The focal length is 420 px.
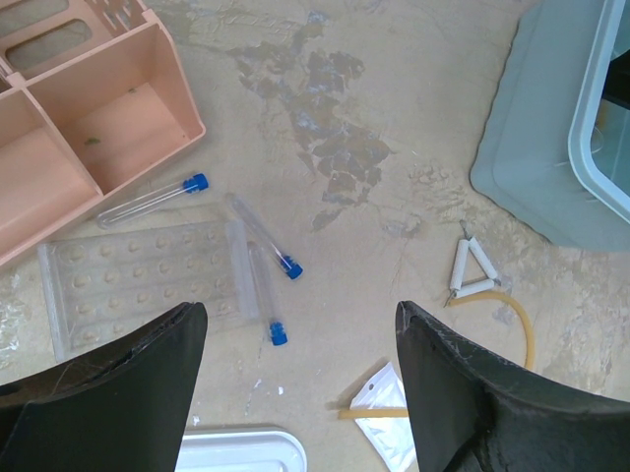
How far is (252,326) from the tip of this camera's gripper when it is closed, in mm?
211

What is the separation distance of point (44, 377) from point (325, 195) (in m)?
0.316

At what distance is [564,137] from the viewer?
13.36 inches

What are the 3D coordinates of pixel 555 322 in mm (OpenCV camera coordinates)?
(293, 105, 505)

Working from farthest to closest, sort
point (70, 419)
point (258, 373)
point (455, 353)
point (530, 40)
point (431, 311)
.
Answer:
1. point (530, 40)
2. point (431, 311)
3. point (258, 373)
4. point (455, 353)
5. point (70, 419)

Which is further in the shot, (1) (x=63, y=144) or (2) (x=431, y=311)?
(2) (x=431, y=311)

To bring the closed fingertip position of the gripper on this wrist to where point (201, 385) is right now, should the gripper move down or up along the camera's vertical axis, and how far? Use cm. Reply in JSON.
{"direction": "down", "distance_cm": 9.1}

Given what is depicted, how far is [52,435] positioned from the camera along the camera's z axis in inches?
2.49

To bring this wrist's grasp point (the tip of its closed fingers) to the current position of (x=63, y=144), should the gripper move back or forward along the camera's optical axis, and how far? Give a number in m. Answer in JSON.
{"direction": "forward", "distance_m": 0.090}

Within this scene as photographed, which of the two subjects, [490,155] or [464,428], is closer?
[464,428]

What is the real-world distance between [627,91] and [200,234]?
14.65 inches

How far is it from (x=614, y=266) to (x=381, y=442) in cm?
41.5

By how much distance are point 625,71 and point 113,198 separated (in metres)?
0.420

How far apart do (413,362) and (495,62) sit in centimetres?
47.6

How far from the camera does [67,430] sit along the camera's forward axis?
6.7 centimetres

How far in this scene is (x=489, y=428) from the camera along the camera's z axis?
0.068 metres

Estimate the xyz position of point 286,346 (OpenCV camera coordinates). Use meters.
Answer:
(-0.024, 0.094, 0.360)

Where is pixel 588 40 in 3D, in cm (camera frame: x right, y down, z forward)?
(23.8, -17.0, 36.3)

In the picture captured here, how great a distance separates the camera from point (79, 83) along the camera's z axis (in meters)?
0.253

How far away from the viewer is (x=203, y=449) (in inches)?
12.46

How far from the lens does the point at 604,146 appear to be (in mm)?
525

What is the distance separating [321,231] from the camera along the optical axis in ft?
1.248

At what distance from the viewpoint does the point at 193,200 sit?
1.101ft

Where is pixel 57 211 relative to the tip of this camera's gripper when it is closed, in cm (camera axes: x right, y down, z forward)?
(-15.9, -4.2, 12.3)

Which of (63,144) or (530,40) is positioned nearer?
(63,144)

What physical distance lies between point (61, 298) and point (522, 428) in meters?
0.312

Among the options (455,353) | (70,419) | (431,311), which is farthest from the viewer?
(431,311)
